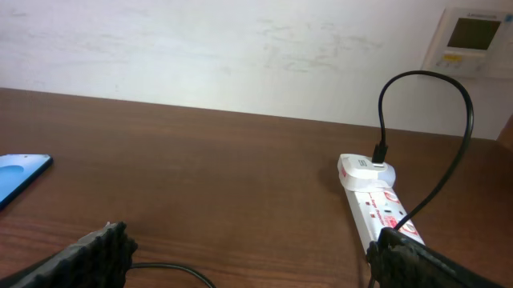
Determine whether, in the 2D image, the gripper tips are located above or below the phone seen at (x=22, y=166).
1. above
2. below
2.
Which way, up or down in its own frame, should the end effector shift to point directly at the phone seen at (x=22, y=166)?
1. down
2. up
1.
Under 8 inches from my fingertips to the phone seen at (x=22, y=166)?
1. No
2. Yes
1.
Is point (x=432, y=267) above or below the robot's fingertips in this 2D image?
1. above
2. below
2.
